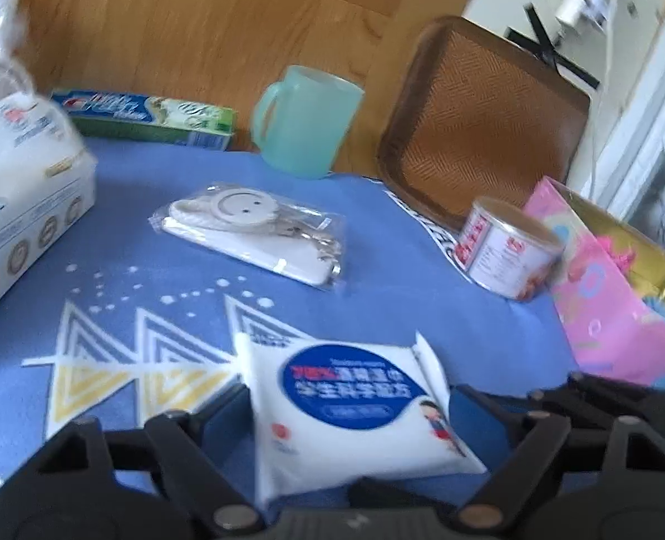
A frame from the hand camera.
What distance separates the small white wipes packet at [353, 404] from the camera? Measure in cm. 15.2 cm
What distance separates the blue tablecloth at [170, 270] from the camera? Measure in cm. 20.3 cm
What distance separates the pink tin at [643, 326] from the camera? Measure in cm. 21.8 cm
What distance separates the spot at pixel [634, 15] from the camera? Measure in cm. 46.1 cm
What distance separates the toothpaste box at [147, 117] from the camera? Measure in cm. 34.1 cm
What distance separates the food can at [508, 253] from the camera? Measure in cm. 28.4 cm
